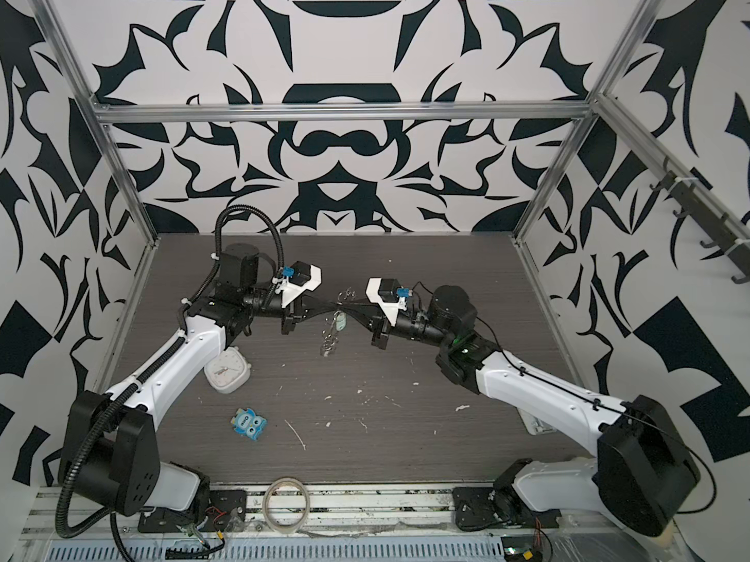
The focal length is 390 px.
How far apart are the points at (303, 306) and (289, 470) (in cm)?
37.4
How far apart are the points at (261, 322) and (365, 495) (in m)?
0.41
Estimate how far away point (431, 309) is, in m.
0.62
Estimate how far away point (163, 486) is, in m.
0.55
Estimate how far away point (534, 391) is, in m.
0.52
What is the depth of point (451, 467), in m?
0.81
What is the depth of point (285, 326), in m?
0.68
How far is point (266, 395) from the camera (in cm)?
90.5
